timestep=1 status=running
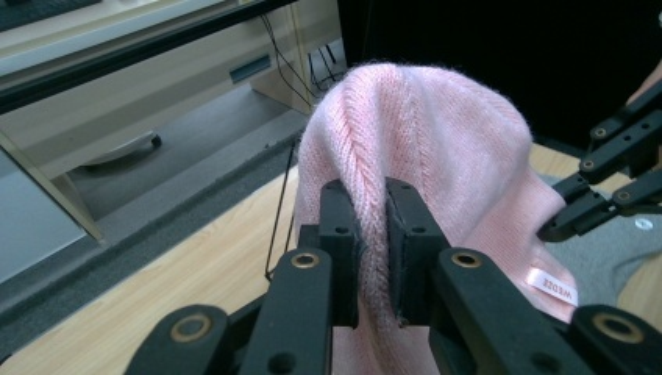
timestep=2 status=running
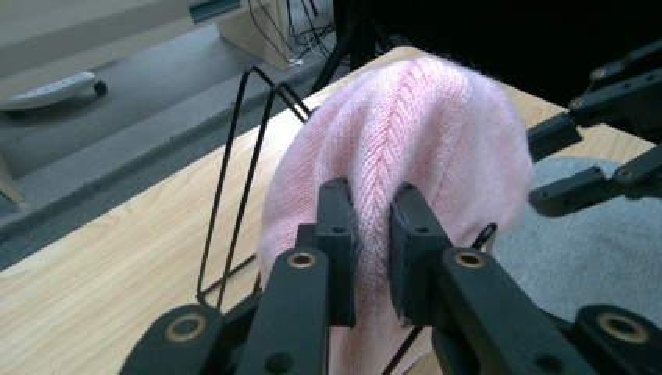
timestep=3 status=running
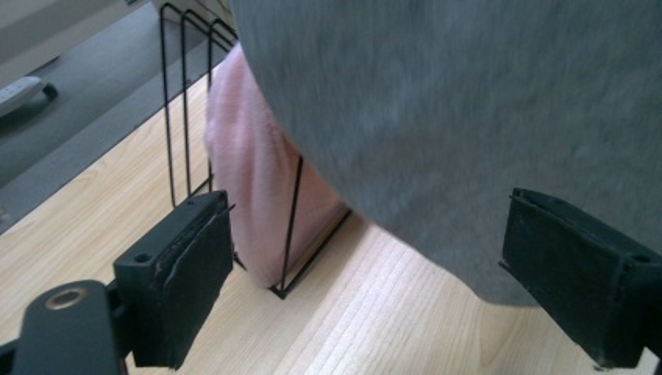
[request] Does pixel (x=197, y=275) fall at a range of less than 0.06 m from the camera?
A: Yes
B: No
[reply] B
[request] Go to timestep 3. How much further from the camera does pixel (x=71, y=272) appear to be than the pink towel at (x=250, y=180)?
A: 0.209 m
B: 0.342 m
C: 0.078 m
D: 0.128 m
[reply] D
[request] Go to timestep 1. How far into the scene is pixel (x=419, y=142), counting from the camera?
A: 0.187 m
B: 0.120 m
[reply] B
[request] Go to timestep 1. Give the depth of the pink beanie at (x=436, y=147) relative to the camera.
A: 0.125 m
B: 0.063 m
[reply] A
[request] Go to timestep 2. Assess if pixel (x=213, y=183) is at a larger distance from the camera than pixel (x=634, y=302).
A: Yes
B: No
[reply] A
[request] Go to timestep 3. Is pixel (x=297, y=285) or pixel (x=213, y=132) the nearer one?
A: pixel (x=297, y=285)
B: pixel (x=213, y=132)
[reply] B
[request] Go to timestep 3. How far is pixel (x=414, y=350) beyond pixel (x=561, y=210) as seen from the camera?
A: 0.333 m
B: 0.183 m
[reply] B
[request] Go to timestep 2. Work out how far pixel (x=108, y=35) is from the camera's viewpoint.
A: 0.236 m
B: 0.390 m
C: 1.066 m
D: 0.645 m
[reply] C
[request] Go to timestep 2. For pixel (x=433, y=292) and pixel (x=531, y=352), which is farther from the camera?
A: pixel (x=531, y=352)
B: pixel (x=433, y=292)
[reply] B
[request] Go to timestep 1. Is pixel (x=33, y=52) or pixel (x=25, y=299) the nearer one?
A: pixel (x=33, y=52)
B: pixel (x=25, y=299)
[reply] A
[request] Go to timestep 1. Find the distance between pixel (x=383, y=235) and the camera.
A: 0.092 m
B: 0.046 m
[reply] A
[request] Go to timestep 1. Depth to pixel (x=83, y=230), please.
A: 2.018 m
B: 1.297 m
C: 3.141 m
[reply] B
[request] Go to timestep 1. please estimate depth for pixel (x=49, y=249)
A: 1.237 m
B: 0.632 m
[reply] A
